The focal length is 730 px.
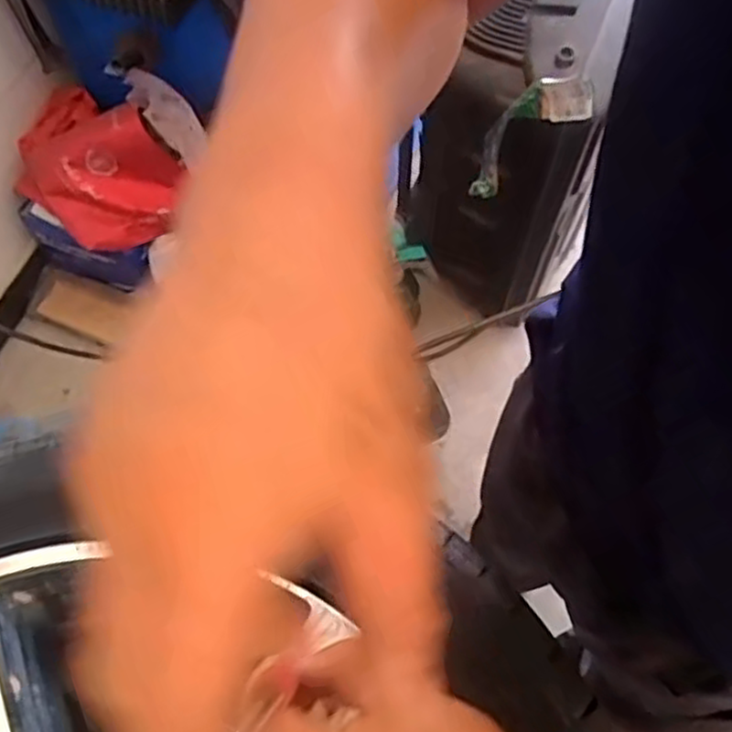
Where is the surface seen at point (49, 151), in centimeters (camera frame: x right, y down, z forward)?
(-57.5, -39.0, 132.7)

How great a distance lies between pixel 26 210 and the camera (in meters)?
1.435

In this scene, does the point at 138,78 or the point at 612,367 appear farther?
the point at 138,78

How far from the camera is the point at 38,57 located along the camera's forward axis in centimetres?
128.4

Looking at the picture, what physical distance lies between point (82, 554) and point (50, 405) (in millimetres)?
1159

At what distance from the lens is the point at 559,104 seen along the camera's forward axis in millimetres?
974

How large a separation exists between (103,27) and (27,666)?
1.188 meters

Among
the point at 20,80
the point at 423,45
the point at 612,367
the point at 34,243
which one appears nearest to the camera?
the point at 423,45

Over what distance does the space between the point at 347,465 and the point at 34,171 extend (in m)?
1.438

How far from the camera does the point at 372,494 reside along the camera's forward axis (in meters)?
0.164

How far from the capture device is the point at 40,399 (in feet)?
5.050

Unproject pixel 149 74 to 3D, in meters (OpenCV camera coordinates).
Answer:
(-0.351, -0.473, 1.185)

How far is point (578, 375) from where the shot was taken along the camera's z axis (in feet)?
1.322

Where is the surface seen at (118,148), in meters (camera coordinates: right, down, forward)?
(-0.436, -0.383, 1.287)

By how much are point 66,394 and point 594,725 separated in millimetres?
1336

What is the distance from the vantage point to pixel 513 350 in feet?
5.032

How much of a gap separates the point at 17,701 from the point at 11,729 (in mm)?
17

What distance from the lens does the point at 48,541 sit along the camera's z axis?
472mm

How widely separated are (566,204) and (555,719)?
0.935m

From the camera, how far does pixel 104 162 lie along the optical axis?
1312mm

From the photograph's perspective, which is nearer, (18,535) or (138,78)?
(18,535)

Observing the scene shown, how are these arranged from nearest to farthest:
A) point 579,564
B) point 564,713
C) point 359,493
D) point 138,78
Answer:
point 359,493, point 564,713, point 579,564, point 138,78

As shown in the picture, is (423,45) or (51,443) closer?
(423,45)
